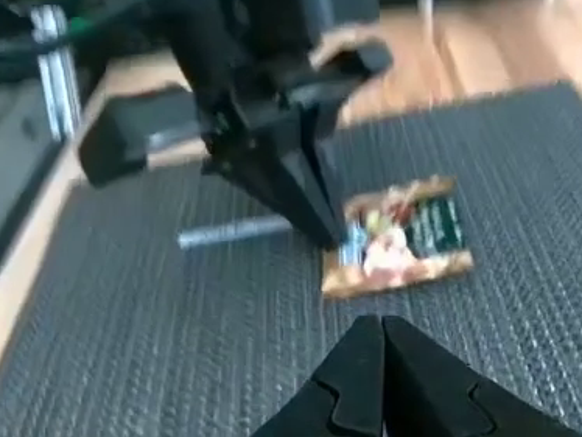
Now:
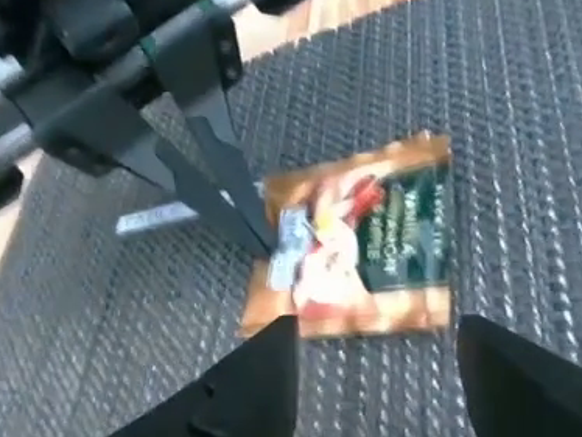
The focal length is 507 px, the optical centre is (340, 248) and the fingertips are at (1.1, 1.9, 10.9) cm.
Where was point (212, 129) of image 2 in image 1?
[326, 158]
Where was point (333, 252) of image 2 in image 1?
[388, 240]
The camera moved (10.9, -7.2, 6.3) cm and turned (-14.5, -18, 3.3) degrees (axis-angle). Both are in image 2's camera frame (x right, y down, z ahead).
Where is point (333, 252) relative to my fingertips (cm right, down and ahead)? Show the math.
In image 1: (388, 240)
Lens distortion: small
Without the rotation = (388, 240) rotated by (14.5, 18, -3.3) degrees = (561, 92)
Parallax in x = 561 - 333 = 228 px
Pixels from centre = 561 - 340 = 221 px
Depth = (focal length * move right - pixels from centre * move ahead) / parallax = (507 * 10.9 - 221 * 6.3) / 228 = (5526.3 - 1392.3) / 228 = 4134 / 228 = 18.1 cm
Right of the camera = (x - centre x) * depth / focal length = (333 - 340) * 18.1 / 507 = -0.2 cm
Down from the camera = (y - centre y) * depth / focal length = (252 - 248) * 18.1 / 507 = 0.1 cm
Offset = (right, down, depth) - fingertips = (-0.2, 0.1, 18.1) - (1.1, 1.9, 10.9) = (-1.3, -1.8, 7.2) cm
Between the fingers? no
